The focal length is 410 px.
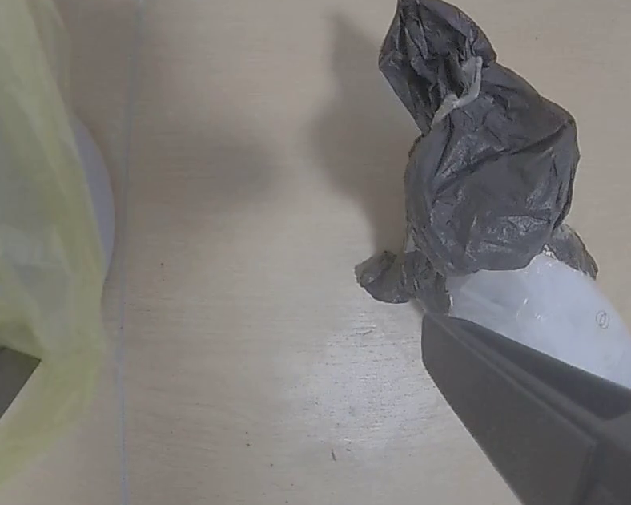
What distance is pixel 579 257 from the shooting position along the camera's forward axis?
19.2 centimetres

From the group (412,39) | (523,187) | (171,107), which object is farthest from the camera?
(171,107)

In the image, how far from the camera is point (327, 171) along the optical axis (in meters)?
0.242

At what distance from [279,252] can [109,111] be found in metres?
0.136

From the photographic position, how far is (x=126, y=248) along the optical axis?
0.232 meters

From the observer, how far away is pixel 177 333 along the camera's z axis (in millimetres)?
237

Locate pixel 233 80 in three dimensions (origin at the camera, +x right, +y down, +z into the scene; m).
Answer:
(-0.048, -0.102, 0.233)

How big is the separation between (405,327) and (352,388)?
44mm

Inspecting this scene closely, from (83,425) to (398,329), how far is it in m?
0.192

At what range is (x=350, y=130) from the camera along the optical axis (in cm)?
24.2

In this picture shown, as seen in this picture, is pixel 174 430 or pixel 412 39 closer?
pixel 412 39

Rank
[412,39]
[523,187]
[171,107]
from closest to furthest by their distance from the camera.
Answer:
1. [523,187]
2. [412,39]
3. [171,107]

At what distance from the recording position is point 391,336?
9.67 inches

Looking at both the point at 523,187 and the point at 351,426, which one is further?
the point at 351,426

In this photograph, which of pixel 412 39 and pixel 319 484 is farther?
pixel 319 484

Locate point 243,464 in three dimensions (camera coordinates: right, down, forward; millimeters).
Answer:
(-36, 124, 239)

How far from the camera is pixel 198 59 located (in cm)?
23.0

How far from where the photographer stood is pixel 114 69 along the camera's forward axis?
8.83 inches

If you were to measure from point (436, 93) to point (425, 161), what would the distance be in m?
0.038

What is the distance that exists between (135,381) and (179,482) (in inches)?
2.60

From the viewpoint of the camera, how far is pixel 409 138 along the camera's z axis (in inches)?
9.67

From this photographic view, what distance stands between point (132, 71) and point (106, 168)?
65 mm

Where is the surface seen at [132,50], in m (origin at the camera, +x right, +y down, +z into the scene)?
(-0.115, -0.125, 0.225)
